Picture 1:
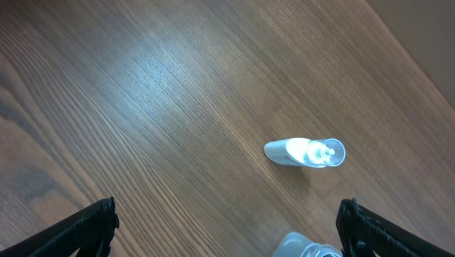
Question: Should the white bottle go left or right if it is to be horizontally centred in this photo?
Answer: left

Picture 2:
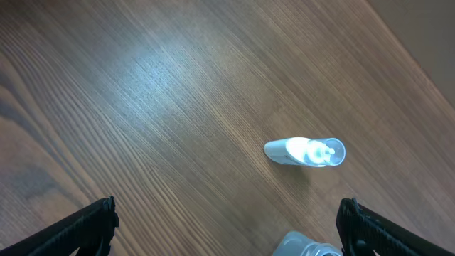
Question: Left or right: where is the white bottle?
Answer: right

